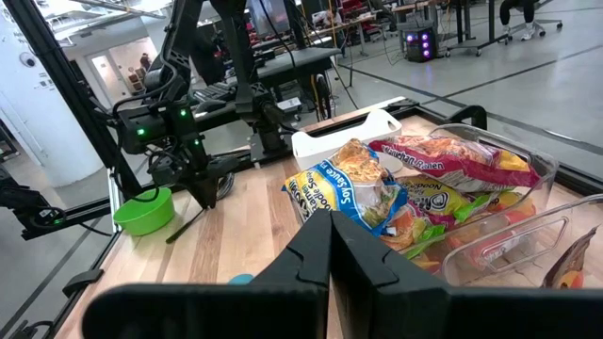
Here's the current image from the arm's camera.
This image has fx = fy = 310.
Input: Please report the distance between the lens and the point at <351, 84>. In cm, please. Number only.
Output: 469.3
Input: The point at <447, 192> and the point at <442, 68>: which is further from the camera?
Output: point at <442, 68>
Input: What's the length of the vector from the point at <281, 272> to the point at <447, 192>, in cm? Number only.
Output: 29.0
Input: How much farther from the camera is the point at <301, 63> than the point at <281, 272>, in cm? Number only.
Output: 113.4
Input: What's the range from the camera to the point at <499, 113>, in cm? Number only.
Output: 261.0
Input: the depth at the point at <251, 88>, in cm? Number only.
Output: 67.5
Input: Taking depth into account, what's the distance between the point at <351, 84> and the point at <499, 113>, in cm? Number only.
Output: 243.4
